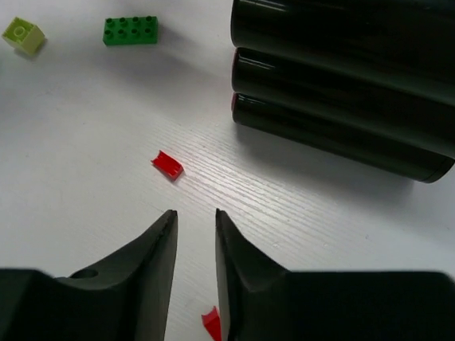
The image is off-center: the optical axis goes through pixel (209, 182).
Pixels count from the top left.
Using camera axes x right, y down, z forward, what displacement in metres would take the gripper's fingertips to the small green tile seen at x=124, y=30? (-0.093, -0.194, 0.214)
